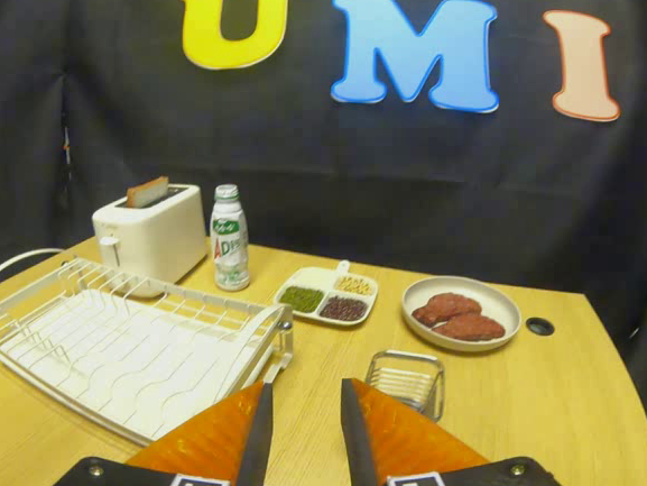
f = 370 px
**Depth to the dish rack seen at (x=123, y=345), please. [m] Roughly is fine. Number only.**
0.44

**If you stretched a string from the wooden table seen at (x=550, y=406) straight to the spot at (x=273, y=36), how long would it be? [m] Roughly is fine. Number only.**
0.93

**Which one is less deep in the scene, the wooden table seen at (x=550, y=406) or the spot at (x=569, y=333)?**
wooden table seen at (x=550, y=406)

